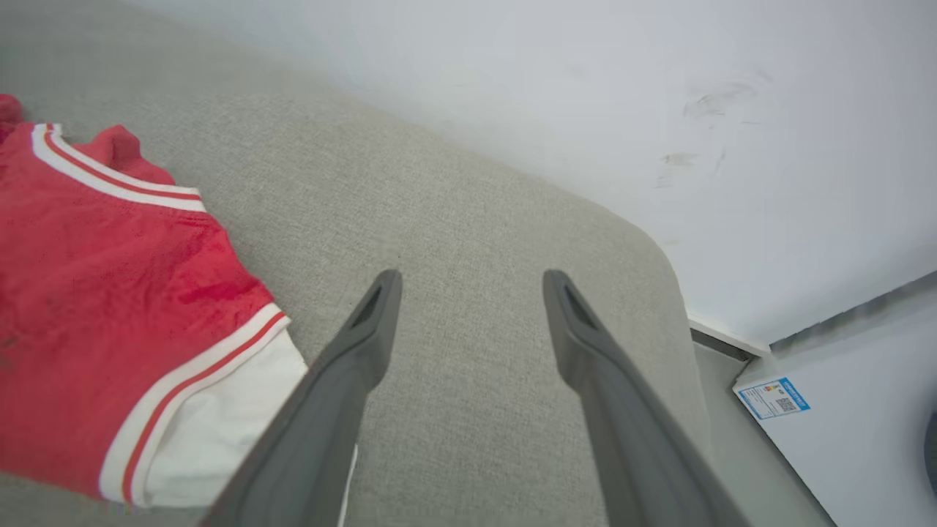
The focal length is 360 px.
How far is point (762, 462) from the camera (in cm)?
73.8
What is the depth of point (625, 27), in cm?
44.2
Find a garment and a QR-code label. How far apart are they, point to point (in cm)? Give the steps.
Garment: pixel (154, 368), depth ~ 15.8 cm
QR-code label: pixel (772, 400), depth ~ 74.8 cm
Offset across the image ~ 84.6 cm
Depth offset = 74.8 - 15.8 = 59.0 cm
Distance = sqrt(offset across the image**2 + depth offset**2) = sqrt(84.6**2 + 59.0**2) = 103.1 cm
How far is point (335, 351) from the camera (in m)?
0.08
